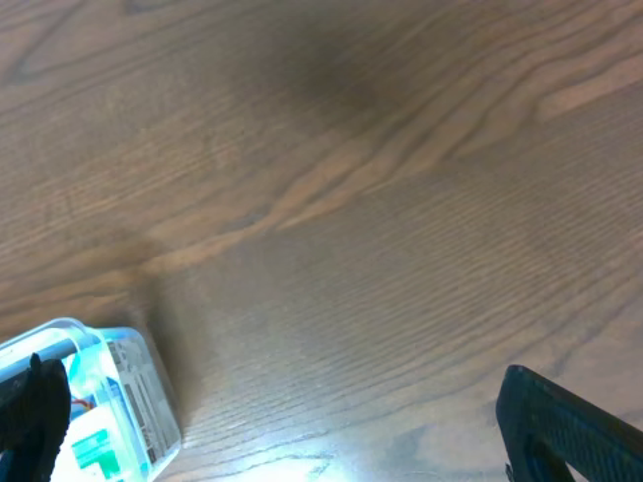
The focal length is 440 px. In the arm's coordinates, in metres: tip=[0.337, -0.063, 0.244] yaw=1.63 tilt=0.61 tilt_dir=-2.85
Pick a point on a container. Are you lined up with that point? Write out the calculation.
Container: pixel (121, 442)
Spot straight below the gripper: (335, 334)
Offset right in the picture: about -0.142 m
Offset up in the picture: about -0.070 m
Picture right, in the arm's axes = (cos(yaw), sin(yaw)) = (cos(1.63), sin(1.63)) = (-0.059, 0.998)
Picture up, in the arm's axes = (-sin(yaw), cos(yaw)) = (-0.998, -0.059)
Move = offset right * picture right + offset up * picture up = -0.142 * (-0.059, 0.998) + (-0.070) * (-0.998, -0.059) = (0.078, -0.138) m
Goal = tip + move = (0.337, -0.063) + (0.078, -0.138) = (0.415, -0.201) m
Length of the move = sqrt(0.078^2 + (-0.138)^2) = 0.159 m
Lined up (within 0.02 m)? 0.159 >= 0.02, so no
